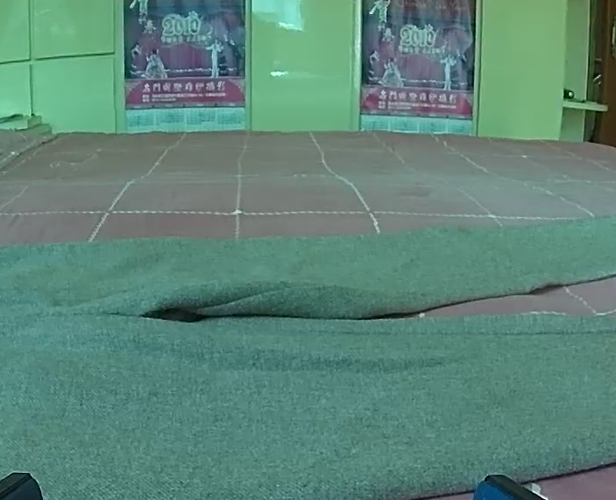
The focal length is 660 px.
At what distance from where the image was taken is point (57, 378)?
35.8 centimetres

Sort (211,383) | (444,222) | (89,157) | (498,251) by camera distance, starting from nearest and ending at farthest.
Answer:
(211,383), (498,251), (444,222), (89,157)

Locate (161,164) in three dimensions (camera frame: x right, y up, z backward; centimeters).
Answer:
(-25.0, 15.1, -112.8)

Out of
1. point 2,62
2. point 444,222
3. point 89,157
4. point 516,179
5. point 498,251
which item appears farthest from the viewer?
point 2,62

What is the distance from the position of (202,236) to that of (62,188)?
1.010 feet

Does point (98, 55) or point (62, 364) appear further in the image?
point (98, 55)

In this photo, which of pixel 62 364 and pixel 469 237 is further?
pixel 469 237

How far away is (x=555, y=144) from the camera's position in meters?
1.528

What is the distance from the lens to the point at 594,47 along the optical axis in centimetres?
263.3

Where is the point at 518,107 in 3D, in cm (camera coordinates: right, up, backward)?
(75.1, 51.7, -226.5)

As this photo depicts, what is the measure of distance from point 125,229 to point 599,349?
50.3 cm

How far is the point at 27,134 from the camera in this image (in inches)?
59.52

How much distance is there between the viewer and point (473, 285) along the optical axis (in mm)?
556

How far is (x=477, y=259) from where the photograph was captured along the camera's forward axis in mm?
620

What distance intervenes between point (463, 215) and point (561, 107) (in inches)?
69.28

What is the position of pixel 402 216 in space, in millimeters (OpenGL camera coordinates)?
(109, 39, -764)

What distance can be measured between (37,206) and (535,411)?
677 millimetres

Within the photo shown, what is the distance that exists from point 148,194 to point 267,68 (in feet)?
4.509

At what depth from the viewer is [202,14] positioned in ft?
6.686

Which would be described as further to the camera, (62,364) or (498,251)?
(498,251)

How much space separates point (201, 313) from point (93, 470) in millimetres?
189

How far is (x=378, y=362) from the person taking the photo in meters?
0.394

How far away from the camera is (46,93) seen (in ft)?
6.720
